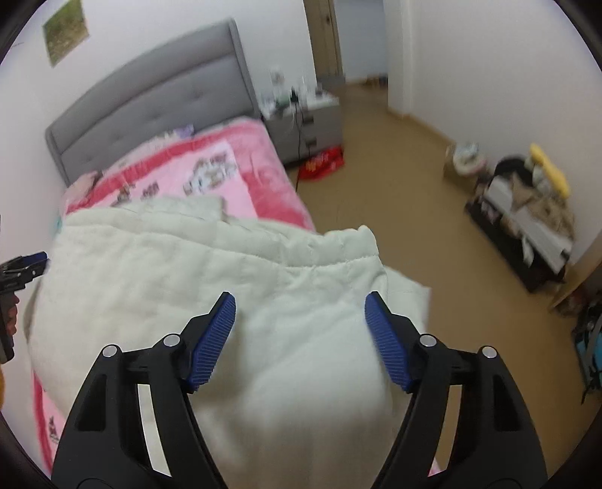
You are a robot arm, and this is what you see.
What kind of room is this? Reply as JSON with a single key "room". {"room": "bedroom"}
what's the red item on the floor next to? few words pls the grey nightstand
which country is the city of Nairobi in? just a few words Kenya
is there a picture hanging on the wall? Yes, there's a picture on the wall at the upper left.
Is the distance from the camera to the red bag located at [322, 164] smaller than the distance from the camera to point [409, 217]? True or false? false
